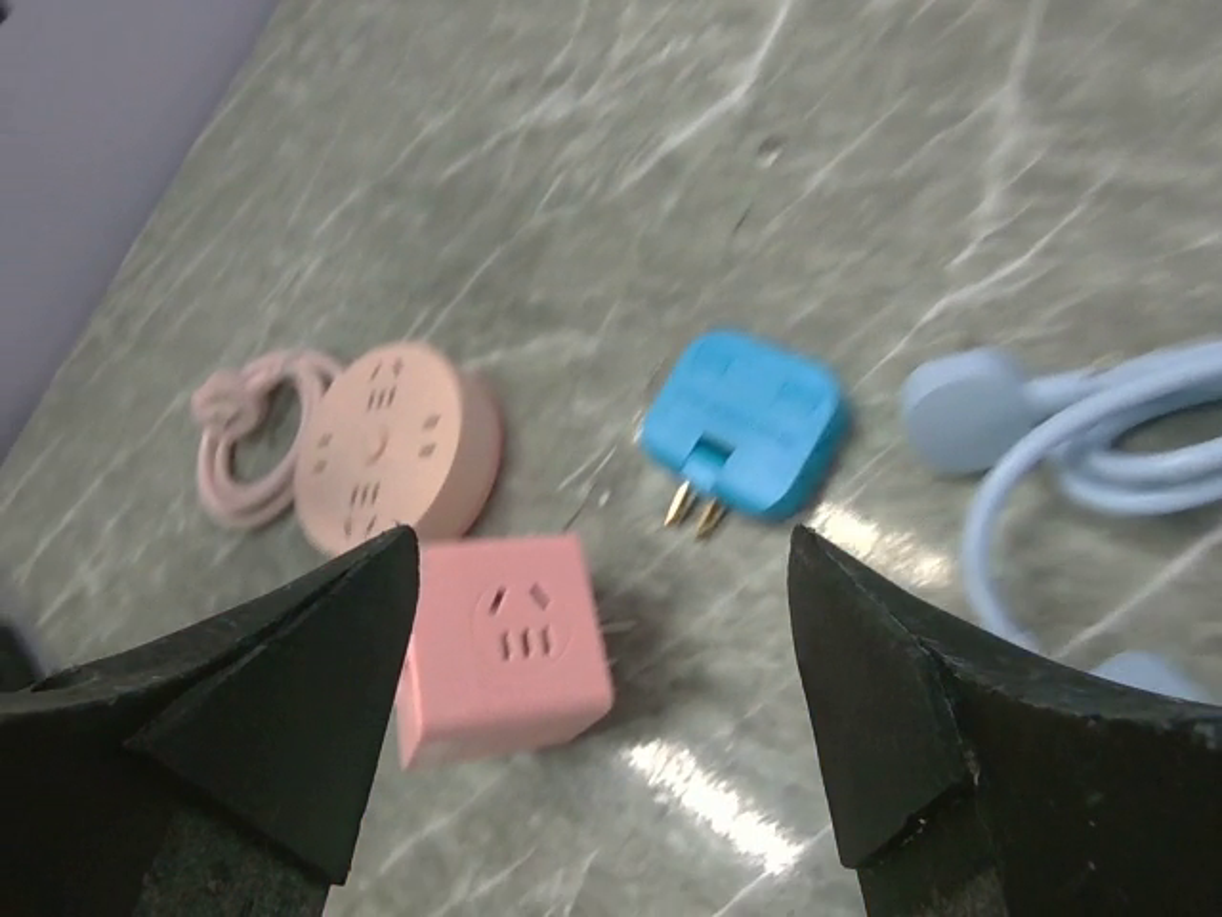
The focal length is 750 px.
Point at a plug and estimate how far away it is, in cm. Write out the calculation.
Location: (749, 419)
Opposite edges: (701, 536), (776, 348)
Size in pixels = sqrt((776 - 701)^2 + (536 - 348)^2) = 202 px
Actual size: about 7.2 cm
Distance from the camera = focal length * actual size / size in pixels = 750 * 7.2 / 202 = 26.7 cm
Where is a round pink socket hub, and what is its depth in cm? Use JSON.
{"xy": [401, 440], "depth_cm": 32.4}
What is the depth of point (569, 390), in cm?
32.6
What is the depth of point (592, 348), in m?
0.328
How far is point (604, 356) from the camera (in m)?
0.323
